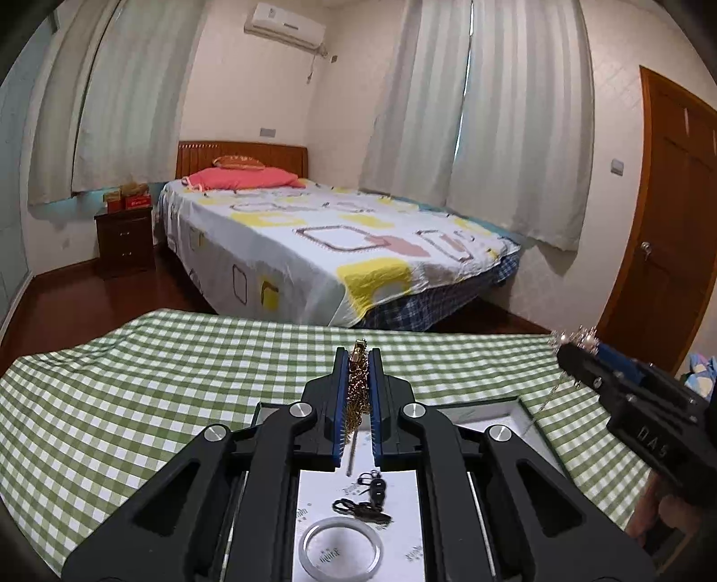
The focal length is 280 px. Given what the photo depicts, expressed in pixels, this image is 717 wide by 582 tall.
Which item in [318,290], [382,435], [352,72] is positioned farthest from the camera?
[352,72]

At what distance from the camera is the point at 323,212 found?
1.107 metres

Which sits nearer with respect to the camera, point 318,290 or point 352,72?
point 318,290

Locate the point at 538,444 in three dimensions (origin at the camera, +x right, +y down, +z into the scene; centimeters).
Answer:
(22.3, 19.3, 24.8)

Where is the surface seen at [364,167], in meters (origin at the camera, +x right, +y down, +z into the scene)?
(0.051, -1.010, 2.153)

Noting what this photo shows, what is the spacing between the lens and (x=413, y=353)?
469 millimetres

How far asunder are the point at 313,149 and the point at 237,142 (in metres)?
0.841

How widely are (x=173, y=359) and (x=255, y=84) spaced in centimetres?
268.6

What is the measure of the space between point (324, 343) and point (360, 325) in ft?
0.315

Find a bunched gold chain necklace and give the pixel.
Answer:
(358,384)

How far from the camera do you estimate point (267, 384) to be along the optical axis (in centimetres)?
34.1

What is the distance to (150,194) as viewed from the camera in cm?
163.0

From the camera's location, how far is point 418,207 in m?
1.867

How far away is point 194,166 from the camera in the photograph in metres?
1.838

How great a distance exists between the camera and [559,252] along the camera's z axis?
1.360 metres

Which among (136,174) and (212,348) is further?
(136,174)

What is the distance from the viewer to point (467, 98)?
1.451 m

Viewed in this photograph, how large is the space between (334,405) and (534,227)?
1756 millimetres

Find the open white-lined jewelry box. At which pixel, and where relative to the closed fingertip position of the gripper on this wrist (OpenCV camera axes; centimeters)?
(493, 413), offset (18.0, 13.2, 18.1)
